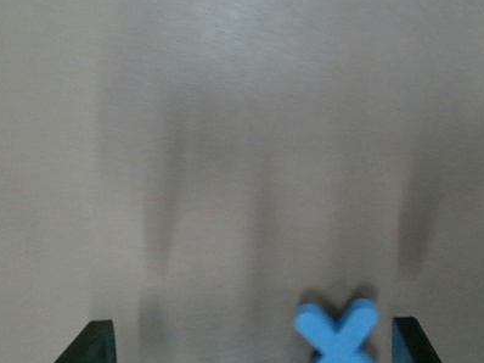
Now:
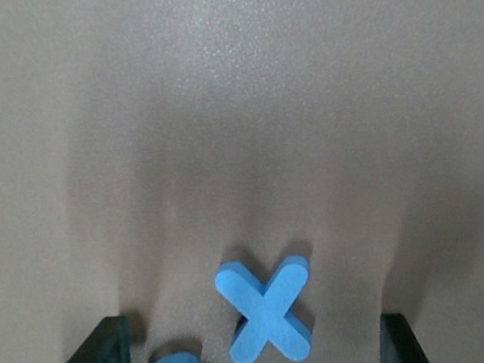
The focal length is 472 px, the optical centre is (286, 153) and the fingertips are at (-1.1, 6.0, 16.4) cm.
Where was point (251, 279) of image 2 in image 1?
[326, 319]
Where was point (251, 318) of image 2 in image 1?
[327, 353]
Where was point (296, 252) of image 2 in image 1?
[364, 295]
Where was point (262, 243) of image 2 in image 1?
[334, 287]
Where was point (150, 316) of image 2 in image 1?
[225, 344]
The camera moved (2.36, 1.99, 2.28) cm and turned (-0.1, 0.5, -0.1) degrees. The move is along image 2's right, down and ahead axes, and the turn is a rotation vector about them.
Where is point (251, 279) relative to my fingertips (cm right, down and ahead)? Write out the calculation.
Same point in image 1: (326, 319)
Lens distortion: small
Without the rotation = (326, 319) rotated by (0.1, -0.5, 0.1) degrees = (322, 318)
Shift in x = 322 - 251 = 71 px
Pixels from centre = 322 - 286 = 36 px
Depth = (focal length * move right - pixels from centre * move ahead) / shift = (472 * 2.36 - 36 * 2.28) / 71 = (1113.92 - 82.08) / 71 = 1031.84 / 71 = 14.5 cm
Right of the camera = (x - centre x) * depth / focal length = (251 - 286) * 14.5 / 472 = -1.1 cm
Down from the camera = (y - centre y) * depth / focal length = (279 - 153) * 14.5 / 472 = 3.9 cm
From the fingertips = (right, down, depth) - fingertips = (-1.1, 3.9, 14.5) - (-1.1, 6.0, 16.4) = (0.0, -2.1, -1.9) cm
Is that point where the fingertips would close? no
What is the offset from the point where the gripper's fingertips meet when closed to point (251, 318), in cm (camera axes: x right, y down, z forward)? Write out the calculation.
Same point in image 1: (327, 353)
Lens distortion: small
Without the rotation = (327, 353) rotated by (0.1, -0.5, 0.1) degrees = (322, 352)
Shift in x = 322 - 251 = 71 px
Pixels from centre = 322 - 286 = 36 px
Depth = (focal length * move right - pixels from centre * move ahead) / shift = (472 * 2.36 - 36 * 2.28) / 71 = (1113.92 - 82.08) / 71 = 1031.84 / 71 = 14.5 cm
Right of the camera = (x - centre x) * depth / focal length = (251 - 286) * 14.5 / 472 = -1.1 cm
Down from the camera = (y - centre y) * depth / focal length = (318 - 153) * 14.5 / 472 = 5.1 cm
From the fingertips = (right, down, depth) - fingertips = (-1.1, 5.1, 14.5) - (-1.1, 6.0, 16.4) = (0.0, -0.9, -1.9) cm
Is that point where the fingertips would close? maybe
